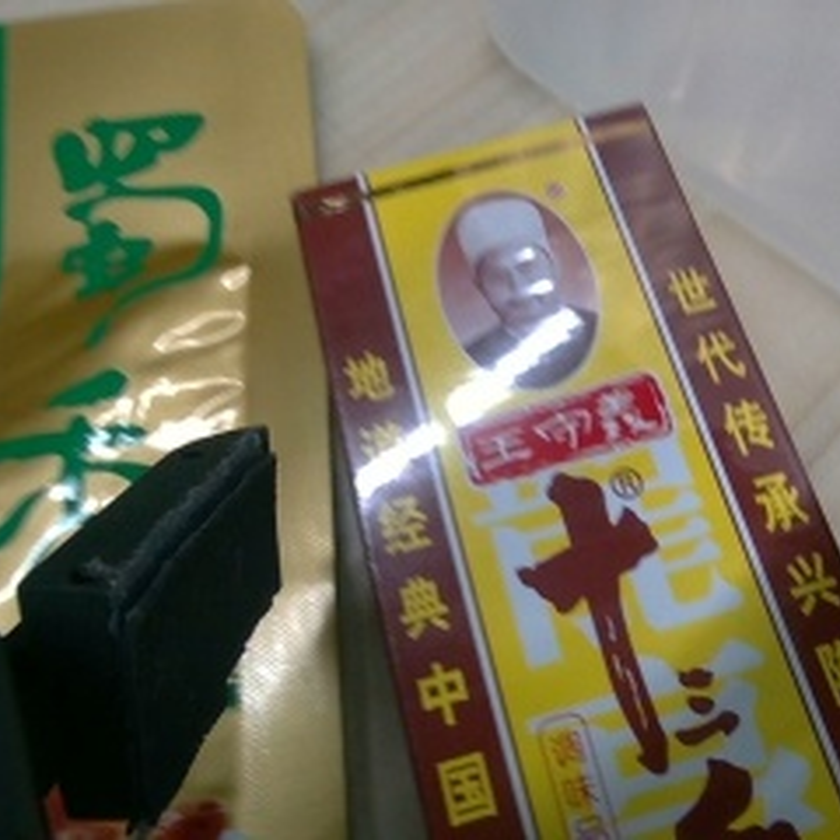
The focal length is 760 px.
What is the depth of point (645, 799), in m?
0.087
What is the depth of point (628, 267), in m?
0.111
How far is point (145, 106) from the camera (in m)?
0.146
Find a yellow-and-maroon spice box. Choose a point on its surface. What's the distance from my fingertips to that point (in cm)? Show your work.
Where the fingertips would meet: pixel (576, 470), depth ≈ 11.4 cm
Yellow-and-maroon spice box: pixel (649, 691), depth ≈ 9.1 cm
Forward = object depth - fingertip depth = 9.1 - 11.4 = -2.3 cm
Right of the fingertips ≈ 0.7 cm
Down from the fingertips ≈ 2.5 cm
Total distance = sqrt(forward^2 + right^2 + down^2) = sqrt((-2.3)^2 + 0.7^2 + 2.5^2) = 3.5 cm
